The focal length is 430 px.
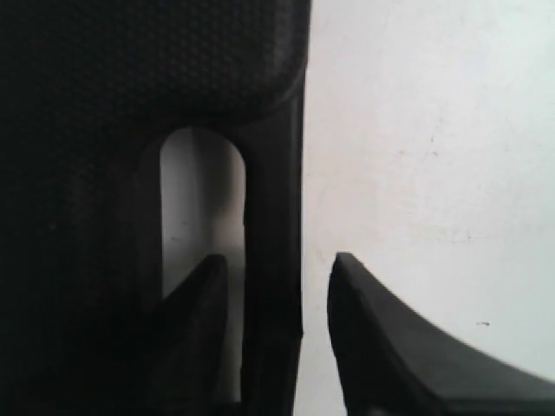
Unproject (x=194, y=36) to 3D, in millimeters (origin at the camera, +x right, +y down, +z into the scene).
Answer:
(-15, -28, 78)

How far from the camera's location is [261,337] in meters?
0.11

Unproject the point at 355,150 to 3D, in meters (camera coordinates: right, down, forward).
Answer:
(0.027, -0.013, 0.145)

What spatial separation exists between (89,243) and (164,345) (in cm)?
2.9

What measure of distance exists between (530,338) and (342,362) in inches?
3.92

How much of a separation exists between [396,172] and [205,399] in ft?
0.31

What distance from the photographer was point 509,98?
143 mm

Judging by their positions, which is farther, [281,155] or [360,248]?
[360,248]

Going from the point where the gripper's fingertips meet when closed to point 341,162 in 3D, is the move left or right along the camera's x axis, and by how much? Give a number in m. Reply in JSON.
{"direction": "right", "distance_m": 0.021}

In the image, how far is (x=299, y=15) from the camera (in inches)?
3.17

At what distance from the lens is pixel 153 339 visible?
0.07 meters

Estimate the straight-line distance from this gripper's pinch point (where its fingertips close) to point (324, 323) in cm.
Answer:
4.6

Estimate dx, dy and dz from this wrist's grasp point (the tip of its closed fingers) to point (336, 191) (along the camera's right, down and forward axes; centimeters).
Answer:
(1.9, -3.1, 2.8)

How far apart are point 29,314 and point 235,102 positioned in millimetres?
60

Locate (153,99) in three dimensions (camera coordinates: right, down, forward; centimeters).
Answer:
(-2.3, -1.7, 8.1)

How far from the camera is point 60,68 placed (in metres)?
0.08

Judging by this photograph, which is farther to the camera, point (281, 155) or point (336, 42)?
point (336, 42)

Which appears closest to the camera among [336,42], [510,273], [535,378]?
[535,378]

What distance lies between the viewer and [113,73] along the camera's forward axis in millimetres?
79

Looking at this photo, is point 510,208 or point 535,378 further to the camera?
point 510,208

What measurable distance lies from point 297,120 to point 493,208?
0.300 feet

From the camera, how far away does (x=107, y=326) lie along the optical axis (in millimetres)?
91

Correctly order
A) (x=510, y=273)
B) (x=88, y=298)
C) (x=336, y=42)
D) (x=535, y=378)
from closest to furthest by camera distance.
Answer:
(x=535, y=378) < (x=88, y=298) < (x=336, y=42) < (x=510, y=273)

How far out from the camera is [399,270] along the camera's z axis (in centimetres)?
15.5

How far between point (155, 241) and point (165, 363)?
0.06m

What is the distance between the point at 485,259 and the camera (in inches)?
6.12

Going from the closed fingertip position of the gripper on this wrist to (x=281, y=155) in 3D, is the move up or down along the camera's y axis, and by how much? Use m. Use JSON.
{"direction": "up", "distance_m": 0.040}
